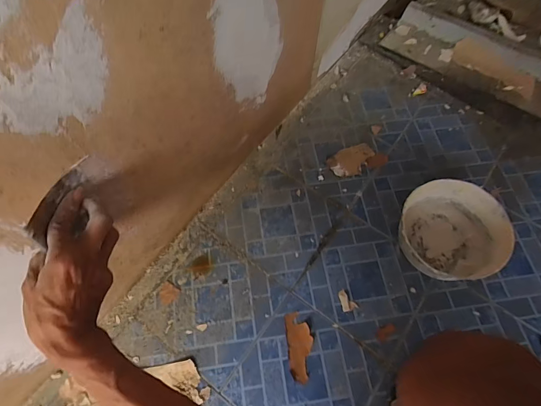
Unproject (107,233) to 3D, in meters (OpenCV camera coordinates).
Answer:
(-0.178, 0.033, 0.361)

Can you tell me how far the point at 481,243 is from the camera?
625mm

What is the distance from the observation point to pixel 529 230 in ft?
2.26

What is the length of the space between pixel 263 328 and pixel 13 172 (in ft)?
1.42

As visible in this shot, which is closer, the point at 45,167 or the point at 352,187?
the point at 45,167

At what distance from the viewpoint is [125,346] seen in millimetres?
567

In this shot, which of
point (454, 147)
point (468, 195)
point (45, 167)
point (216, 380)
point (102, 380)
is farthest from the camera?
point (454, 147)

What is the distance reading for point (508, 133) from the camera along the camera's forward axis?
30.19 inches

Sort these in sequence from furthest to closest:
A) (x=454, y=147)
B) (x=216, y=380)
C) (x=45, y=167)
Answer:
(x=454, y=147) → (x=216, y=380) → (x=45, y=167)

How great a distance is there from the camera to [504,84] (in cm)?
83.5

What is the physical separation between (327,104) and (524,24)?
596 mm

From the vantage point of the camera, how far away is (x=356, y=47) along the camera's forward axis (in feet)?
3.00

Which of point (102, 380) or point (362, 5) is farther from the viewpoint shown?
point (362, 5)

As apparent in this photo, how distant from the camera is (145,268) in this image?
0.61 m

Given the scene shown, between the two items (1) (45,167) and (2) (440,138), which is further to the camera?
(2) (440,138)

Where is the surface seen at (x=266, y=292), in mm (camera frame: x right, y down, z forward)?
(-7, 163, 609)

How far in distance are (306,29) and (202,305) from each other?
547mm

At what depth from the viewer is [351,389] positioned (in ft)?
1.79

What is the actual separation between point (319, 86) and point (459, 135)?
0.34 m

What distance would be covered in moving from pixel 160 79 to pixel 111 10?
0.10m

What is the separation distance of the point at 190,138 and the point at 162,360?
0.37m

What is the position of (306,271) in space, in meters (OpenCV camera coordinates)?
(0.068, 0.129, 0.628)

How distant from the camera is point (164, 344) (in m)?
0.57
